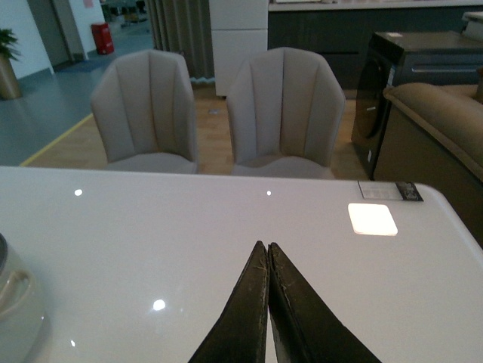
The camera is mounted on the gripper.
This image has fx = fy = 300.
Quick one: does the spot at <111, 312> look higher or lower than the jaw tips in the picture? lower
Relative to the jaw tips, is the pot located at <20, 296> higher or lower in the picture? lower
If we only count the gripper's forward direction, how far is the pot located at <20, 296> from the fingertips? around 16.7 centimeters
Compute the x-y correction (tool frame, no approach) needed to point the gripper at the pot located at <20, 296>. 27.6 centimeters left, 22.8 centimeters down
